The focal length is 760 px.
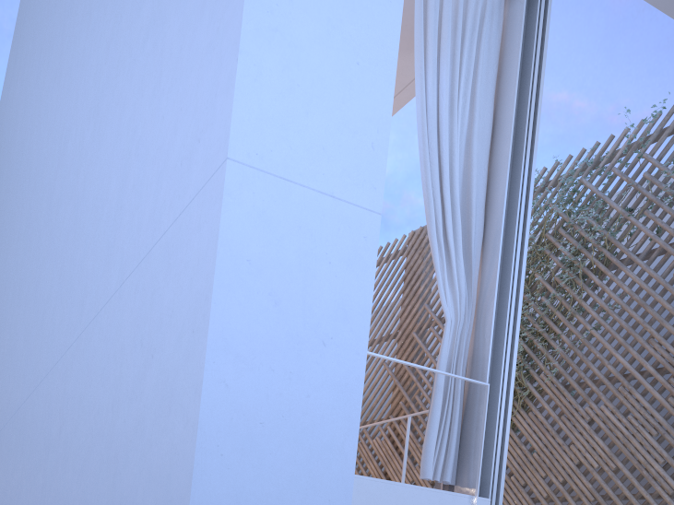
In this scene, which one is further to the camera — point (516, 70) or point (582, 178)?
point (582, 178)

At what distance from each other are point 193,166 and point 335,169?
0.18 metres

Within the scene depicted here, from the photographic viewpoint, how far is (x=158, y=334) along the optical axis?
38.7 inches

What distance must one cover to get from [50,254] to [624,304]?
404cm

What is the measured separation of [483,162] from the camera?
12.8ft

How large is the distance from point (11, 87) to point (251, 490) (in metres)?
4.98

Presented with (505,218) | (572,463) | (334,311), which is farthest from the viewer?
(572,463)

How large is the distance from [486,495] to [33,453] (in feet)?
6.96

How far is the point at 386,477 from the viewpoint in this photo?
6566mm

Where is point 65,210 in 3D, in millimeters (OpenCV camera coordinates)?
(-666, -100, 2007)

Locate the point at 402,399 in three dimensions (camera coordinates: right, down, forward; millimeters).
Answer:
(594, 1227, 6818)

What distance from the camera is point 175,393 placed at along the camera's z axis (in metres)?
0.86

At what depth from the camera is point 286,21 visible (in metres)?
0.96

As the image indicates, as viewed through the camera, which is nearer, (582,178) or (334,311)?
(334,311)

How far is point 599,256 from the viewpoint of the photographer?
5.52 metres

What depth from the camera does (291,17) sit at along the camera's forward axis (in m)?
0.97

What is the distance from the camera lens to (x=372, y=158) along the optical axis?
3.19ft

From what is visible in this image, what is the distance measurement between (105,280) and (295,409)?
65cm

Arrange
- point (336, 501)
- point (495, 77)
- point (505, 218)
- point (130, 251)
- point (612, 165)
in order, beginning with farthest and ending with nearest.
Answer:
point (612, 165) > point (495, 77) > point (505, 218) > point (130, 251) > point (336, 501)

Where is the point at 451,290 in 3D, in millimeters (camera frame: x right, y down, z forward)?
(515, 170, 3648)

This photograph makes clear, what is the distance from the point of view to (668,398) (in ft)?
15.6

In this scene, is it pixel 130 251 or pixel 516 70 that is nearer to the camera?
pixel 130 251

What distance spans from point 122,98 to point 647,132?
4.76 meters
